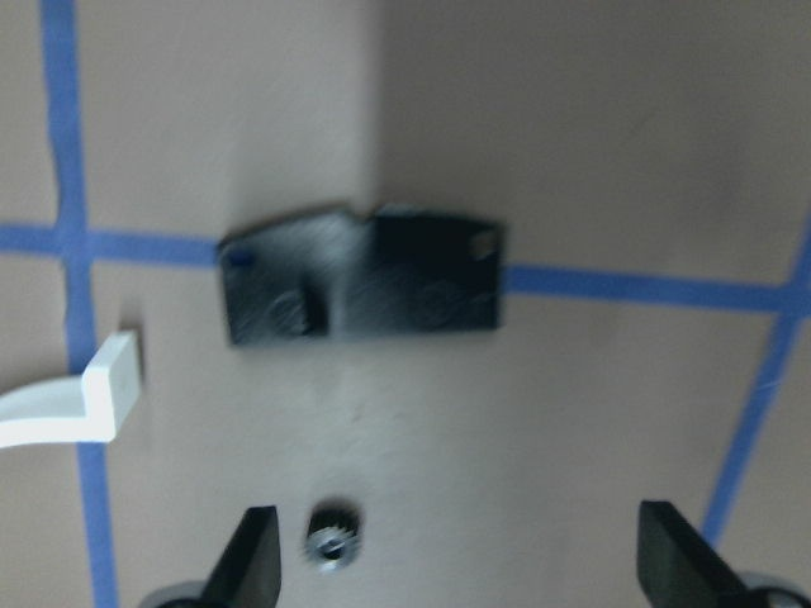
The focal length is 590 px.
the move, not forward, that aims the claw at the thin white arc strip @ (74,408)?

118mm left, then 22mm up.

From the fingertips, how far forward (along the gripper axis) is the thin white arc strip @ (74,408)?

26mm.

